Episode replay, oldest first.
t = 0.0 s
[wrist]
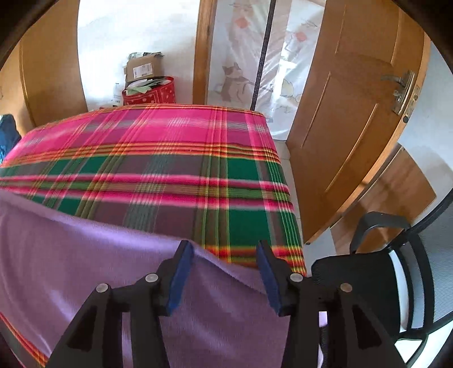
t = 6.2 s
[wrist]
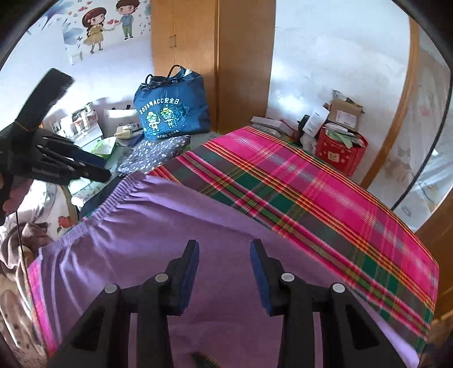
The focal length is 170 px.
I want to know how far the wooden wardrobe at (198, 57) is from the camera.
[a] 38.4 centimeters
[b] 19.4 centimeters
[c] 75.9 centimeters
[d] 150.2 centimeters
c
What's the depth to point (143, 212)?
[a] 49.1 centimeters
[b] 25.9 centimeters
b
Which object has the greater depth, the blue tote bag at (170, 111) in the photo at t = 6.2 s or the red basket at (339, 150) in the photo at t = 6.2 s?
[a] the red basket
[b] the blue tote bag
a
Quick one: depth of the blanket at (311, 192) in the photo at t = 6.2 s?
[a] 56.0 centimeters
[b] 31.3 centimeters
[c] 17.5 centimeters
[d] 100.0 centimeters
b
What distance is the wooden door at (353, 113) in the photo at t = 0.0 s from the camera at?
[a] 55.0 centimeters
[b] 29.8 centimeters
a
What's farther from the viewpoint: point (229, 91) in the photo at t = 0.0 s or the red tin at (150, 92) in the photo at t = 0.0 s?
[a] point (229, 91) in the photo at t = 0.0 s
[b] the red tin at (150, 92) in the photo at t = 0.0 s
a
